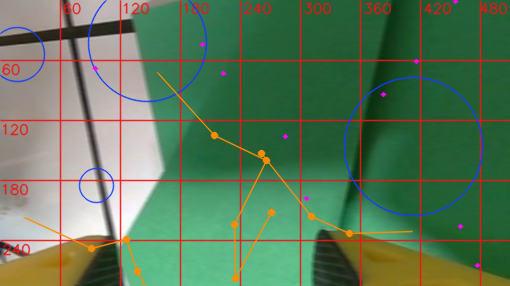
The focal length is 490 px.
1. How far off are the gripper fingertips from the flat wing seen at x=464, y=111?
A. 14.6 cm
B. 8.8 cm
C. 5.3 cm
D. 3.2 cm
C
